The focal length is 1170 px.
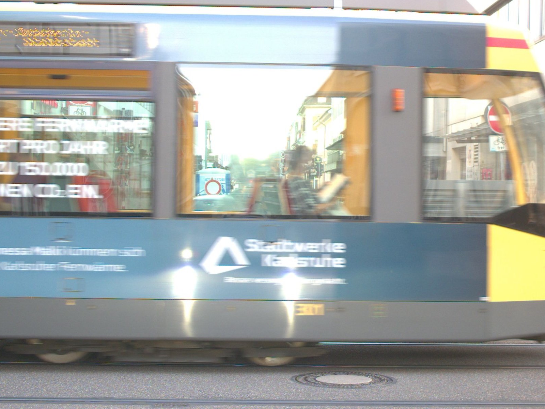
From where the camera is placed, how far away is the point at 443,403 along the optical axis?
27.8 ft

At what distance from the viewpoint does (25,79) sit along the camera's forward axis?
38.3 ft

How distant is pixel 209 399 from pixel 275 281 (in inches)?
51.6

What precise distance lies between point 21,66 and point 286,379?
3294 mm

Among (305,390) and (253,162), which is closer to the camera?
(305,390)

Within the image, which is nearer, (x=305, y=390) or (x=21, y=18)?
(x=305, y=390)

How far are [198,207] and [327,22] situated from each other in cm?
182

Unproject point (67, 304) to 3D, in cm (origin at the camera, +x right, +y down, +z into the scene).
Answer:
(-165, 80, 944)

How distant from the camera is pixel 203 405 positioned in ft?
27.4

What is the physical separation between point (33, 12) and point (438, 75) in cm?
334

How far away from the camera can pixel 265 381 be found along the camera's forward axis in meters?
9.19

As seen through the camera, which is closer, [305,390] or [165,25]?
[305,390]

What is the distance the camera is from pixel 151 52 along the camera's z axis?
9492 millimetres

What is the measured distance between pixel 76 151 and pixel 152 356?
6.08 feet

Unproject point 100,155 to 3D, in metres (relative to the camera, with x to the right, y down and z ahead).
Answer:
(-1.39, -0.39, 9.43)

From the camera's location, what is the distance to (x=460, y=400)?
337 inches

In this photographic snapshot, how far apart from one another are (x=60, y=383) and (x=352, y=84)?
4.46 m

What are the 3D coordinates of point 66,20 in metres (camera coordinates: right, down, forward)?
(-1.67, -1.48, 9.50)

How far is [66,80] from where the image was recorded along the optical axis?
1171cm

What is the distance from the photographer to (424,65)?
955 centimetres

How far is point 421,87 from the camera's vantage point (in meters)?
9.59
